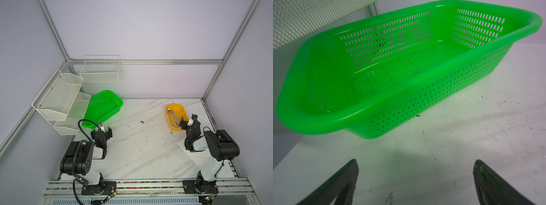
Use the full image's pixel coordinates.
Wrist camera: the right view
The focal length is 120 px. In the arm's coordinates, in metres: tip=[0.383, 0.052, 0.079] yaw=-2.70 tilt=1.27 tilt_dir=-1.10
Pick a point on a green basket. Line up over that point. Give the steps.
Green basket: pixel (380, 106)
Spot straight below the gripper: (421, 187)
Error right in the picture ≈ -0.028 m
Error up in the picture ≈ 0.037 m
Picture right, in the arm's axes = (cos(yaw), sin(yaw)) = (cos(-2.70), sin(-2.70)) = (-0.904, -0.427)
Picture up, in the arm's axes = (-sin(yaw), cos(yaw)) = (0.427, -0.904)
Move = error right × picture right + error up × picture up = -0.028 × (-0.904, -0.427) + 0.037 × (0.427, -0.904) = (0.041, -0.021) m
Target = tip + move = (0.383, 0.052) + (0.041, -0.021) = (0.424, 0.031) m
Length of the move = √(0.041² + (-0.021)²) = 0.046 m
Lined up before the move (within 0.02 m)? 0.046 ≥ 0.02, so no
